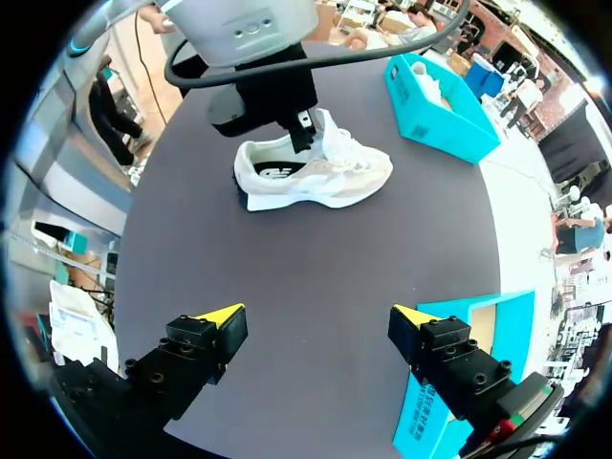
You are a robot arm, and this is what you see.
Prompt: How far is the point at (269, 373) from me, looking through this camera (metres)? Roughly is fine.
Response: 0.28 metres

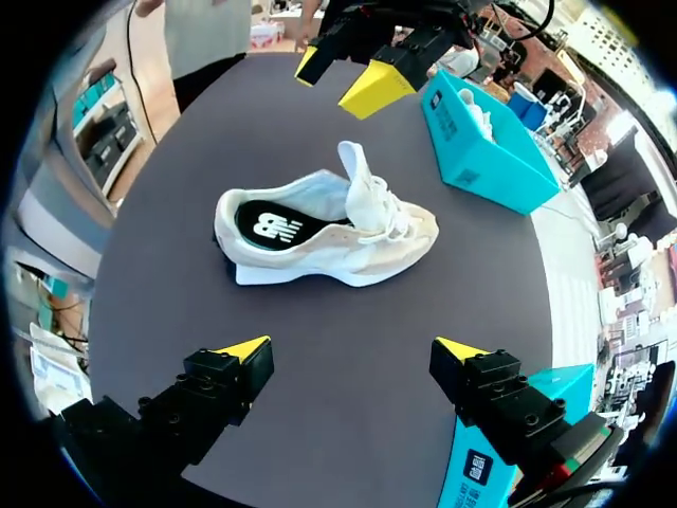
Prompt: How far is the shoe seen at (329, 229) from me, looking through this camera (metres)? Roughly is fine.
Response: 0.19 metres

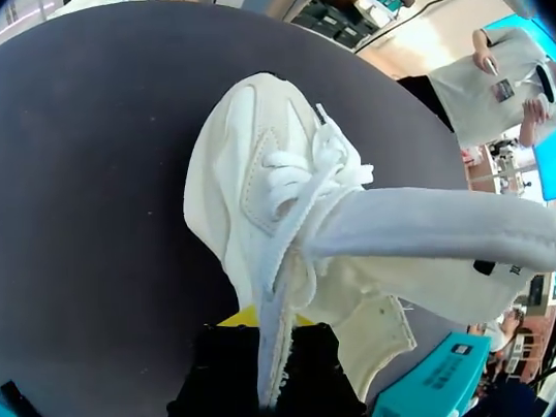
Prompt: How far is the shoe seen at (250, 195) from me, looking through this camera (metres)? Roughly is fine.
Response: 0.11 metres

